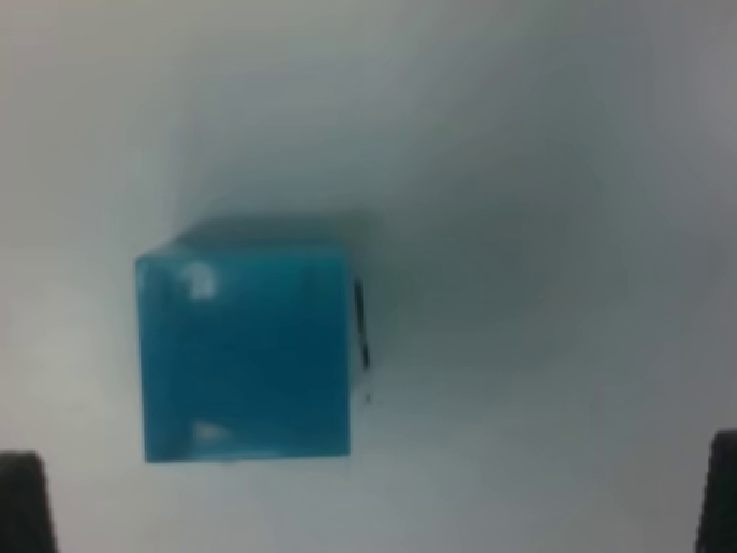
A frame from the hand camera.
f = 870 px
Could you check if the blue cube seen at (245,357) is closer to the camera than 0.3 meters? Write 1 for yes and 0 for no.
1
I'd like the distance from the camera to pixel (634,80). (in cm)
Estimated at 20.2 centimeters.
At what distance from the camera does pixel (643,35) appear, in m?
It's about 0.202 meters away.
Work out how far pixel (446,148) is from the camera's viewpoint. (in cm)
The depth is 20.2 centimeters.
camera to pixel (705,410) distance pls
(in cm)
It's roughly 20.8 centimeters from the lens.
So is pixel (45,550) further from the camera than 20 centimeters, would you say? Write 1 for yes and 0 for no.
0
